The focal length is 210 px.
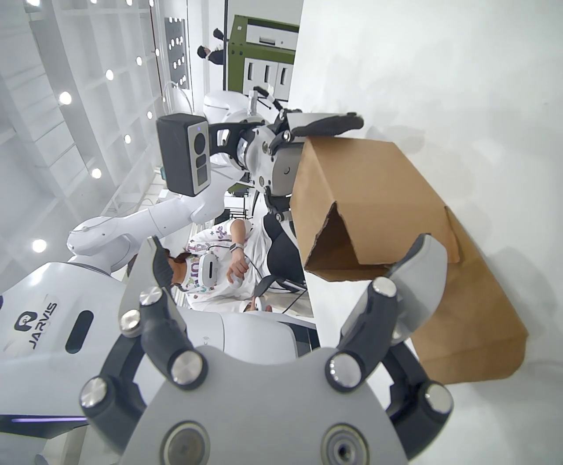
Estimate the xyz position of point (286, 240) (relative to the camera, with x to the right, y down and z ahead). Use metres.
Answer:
(0.047, 0.075, 0.845)

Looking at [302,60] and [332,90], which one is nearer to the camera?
[332,90]

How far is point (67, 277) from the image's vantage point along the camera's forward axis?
370 mm

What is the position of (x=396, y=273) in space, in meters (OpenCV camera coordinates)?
(0.047, 0.020, 0.078)

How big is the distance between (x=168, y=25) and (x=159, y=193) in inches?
190.89

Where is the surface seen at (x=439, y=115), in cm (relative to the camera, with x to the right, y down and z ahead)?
(11.4, -7.2, 13.5)

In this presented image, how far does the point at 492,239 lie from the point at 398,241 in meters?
0.050

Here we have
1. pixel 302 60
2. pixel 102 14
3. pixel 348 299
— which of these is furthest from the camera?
pixel 102 14

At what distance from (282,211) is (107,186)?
6461 millimetres

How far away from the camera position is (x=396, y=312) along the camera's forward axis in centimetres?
6.9

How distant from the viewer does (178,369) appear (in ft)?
0.178

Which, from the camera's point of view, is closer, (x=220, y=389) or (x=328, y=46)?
(x=220, y=389)

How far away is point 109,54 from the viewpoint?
15.123 feet

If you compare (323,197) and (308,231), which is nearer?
(323,197)

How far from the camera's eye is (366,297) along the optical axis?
0.250 feet

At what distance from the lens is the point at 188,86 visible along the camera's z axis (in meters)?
6.512

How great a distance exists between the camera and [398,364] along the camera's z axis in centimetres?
7.4

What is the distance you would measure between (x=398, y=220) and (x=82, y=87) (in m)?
6.463

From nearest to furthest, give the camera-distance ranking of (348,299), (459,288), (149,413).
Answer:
1. (149,413)
2. (459,288)
3. (348,299)

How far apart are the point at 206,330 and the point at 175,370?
463 millimetres

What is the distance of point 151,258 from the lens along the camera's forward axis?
0.097 meters

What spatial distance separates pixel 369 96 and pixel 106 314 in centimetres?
52.6

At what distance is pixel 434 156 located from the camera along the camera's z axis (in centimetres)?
13.9
